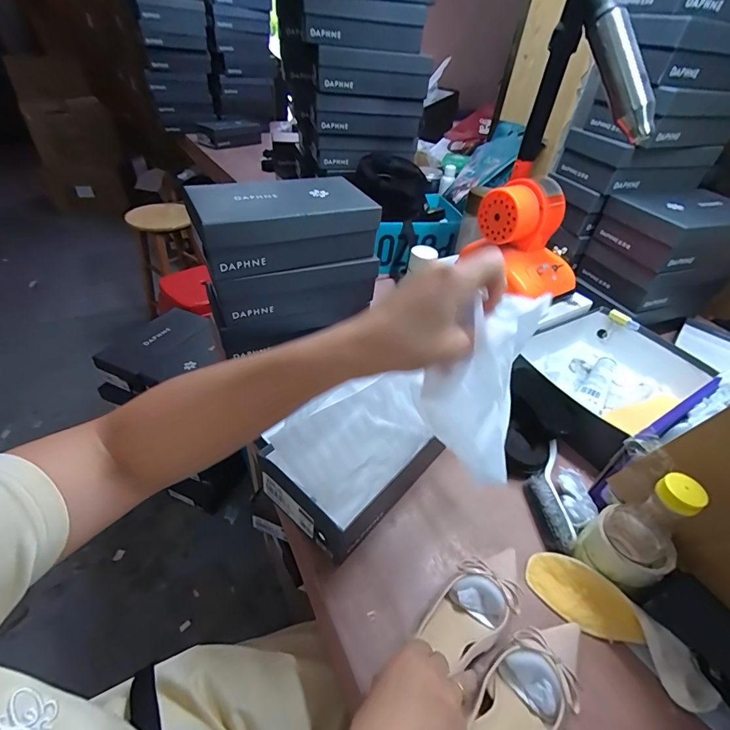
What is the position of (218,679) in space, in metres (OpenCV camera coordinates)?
(-0.164, 0.354, 0.435)

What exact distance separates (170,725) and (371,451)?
1.104 feet

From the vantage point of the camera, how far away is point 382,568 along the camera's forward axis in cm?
50.0

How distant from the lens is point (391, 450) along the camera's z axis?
19.02 inches

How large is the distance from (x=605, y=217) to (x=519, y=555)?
74.8 cm

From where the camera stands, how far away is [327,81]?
1.018m

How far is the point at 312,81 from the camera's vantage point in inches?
41.50

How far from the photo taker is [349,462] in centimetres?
44.5

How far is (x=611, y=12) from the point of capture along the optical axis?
0.581 meters

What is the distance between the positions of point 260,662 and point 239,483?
32.43 inches

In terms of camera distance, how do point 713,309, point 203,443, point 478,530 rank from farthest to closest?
point 713,309 → point 478,530 → point 203,443

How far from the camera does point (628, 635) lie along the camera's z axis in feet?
1.473

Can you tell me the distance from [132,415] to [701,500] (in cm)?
52.6

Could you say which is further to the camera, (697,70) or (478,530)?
(697,70)

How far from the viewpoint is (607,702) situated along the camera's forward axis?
41.3cm

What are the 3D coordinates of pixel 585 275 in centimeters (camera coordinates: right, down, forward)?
(53.6, -21.8, 93.9)

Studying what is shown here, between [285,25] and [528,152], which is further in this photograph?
[285,25]

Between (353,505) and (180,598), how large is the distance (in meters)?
0.851

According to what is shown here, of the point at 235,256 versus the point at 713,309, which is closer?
the point at 235,256

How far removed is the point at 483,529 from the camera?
55.1 cm

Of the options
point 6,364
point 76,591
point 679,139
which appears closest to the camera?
point 679,139

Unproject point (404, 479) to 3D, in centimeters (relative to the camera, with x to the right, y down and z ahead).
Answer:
(5.9, 17.2, 58.0)

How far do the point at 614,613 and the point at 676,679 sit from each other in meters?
0.075
